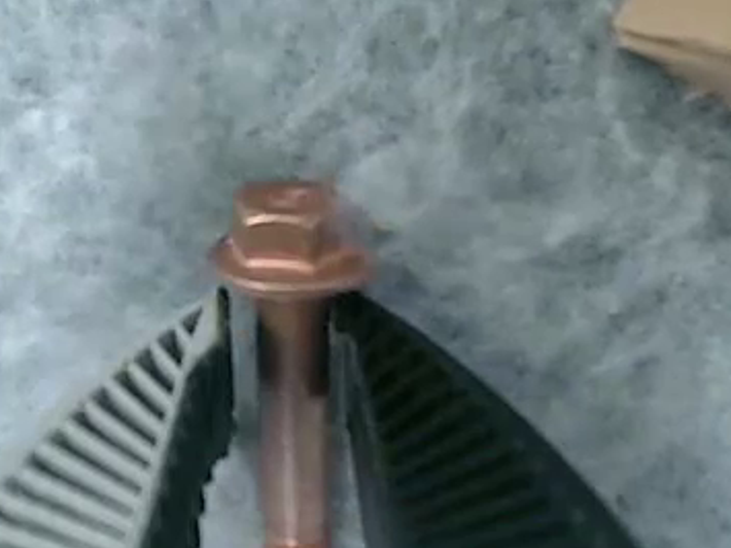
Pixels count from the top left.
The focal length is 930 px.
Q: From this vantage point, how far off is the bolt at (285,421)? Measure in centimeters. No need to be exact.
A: about 12 centimeters
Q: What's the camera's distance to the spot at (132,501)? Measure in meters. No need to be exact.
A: about 0.09 meters
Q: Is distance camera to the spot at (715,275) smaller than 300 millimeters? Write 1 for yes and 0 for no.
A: 1
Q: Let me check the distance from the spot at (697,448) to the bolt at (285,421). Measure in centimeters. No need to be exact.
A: about 6 centimeters
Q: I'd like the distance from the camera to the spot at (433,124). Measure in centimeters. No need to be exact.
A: about 11 centimeters
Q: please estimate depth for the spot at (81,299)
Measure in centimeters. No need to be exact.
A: about 12 centimeters
